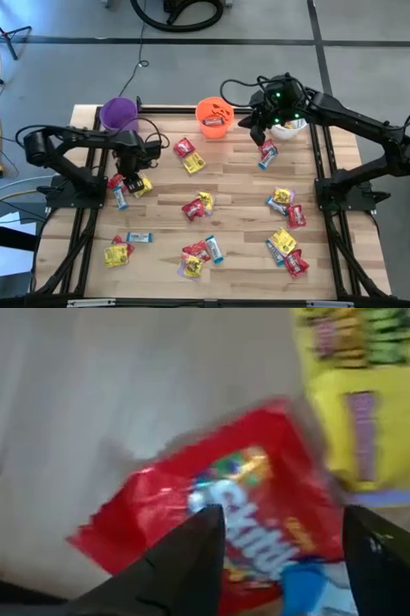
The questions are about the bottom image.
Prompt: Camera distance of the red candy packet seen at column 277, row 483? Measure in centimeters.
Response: Depth: 11.4 cm.

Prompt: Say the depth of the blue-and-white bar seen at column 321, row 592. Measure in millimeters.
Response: Roughly 141 mm.

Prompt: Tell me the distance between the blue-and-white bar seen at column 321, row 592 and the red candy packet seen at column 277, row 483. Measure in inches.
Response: approx 2.0 in

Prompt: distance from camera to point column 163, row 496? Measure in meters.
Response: 0.120 m from the camera.

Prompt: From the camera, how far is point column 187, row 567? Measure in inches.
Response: Depth: 2.8 in.

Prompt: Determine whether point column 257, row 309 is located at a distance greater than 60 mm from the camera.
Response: Yes.

